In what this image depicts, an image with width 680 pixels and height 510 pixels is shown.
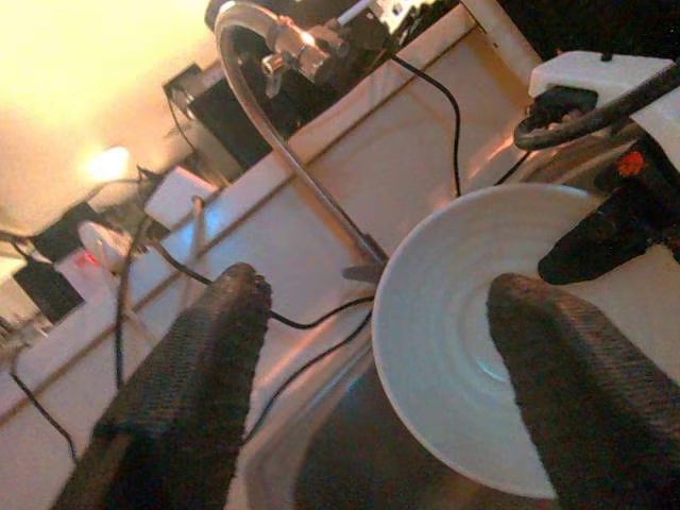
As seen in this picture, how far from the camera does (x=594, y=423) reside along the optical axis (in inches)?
2.59

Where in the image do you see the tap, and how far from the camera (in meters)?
(301, 53), 0.317 meters

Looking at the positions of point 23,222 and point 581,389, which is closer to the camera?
point 581,389

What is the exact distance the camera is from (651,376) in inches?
2.47

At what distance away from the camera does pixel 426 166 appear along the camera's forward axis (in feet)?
1.977

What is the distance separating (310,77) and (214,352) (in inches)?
11.79

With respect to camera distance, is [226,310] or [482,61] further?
[482,61]

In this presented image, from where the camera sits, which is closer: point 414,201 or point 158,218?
point 158,218

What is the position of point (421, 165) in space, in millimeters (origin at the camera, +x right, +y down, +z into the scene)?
(106, -128, 600)

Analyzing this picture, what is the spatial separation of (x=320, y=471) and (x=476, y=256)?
261 mm

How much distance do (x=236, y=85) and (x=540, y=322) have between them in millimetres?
413

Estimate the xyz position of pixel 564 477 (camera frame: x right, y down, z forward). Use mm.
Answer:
(38, 38, 74)

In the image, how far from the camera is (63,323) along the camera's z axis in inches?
17.83

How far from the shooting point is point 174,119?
591 millimetres

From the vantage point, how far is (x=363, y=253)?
1.738 ft

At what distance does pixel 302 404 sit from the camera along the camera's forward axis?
476 millimetres

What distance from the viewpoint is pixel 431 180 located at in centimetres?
60.5

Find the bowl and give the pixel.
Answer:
[477, 341]
